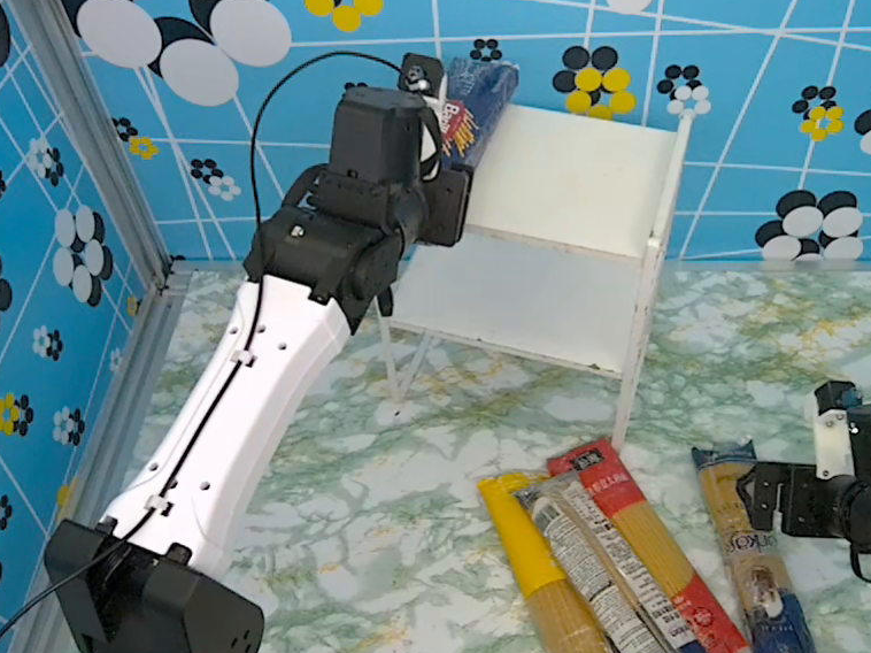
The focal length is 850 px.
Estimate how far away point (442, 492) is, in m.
0.997
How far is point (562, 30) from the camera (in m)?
0.984
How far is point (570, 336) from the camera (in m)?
0.933
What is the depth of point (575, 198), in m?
0.834
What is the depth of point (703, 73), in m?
1.036
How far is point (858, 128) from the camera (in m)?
1.090
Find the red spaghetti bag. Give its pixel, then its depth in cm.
(593, 466), 98.4 cm
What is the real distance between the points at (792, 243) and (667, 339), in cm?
26.5
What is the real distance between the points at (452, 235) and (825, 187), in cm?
67.7
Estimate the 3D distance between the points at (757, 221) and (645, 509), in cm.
49.8
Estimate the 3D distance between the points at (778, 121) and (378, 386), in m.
0.617
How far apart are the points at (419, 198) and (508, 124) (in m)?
0.282
